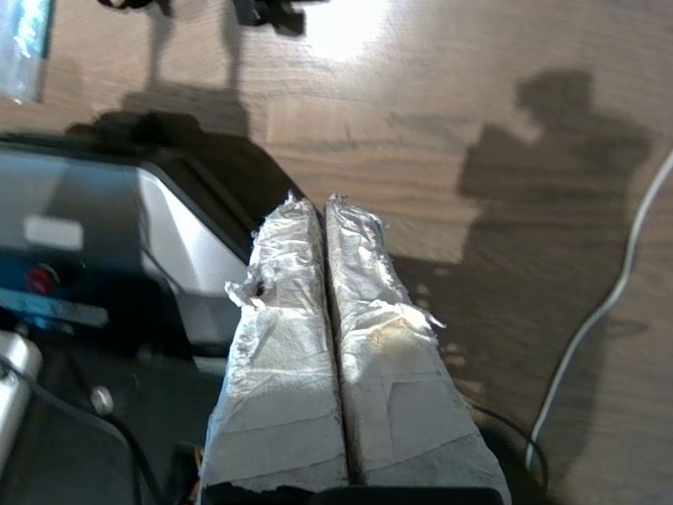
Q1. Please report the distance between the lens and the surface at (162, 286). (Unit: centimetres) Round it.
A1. 51 centimetres

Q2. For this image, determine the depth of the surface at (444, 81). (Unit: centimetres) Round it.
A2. 65 centimetres

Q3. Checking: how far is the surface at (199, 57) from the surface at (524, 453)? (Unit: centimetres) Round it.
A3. 71 centimetres

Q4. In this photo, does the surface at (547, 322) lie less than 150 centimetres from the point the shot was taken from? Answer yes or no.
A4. Yes

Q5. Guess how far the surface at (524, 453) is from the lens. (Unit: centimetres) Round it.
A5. 84 centimetres

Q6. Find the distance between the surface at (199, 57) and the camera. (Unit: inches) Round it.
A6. 27 inches

